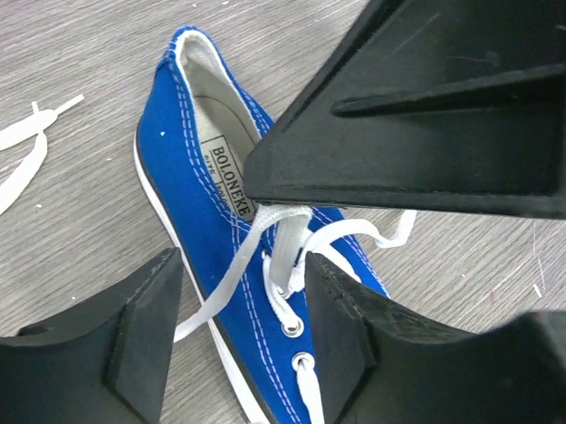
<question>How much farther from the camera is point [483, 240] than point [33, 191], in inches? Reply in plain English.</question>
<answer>It's 2.7 inches deeper.</answer>
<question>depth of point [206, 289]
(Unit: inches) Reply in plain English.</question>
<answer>6.9 inches or so.</answer>
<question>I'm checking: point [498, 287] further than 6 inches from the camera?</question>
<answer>yes</answer>
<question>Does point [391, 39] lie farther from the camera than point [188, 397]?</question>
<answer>no</answer>
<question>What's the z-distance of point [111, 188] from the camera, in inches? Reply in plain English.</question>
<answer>8.3 inches, roughly.</answer>
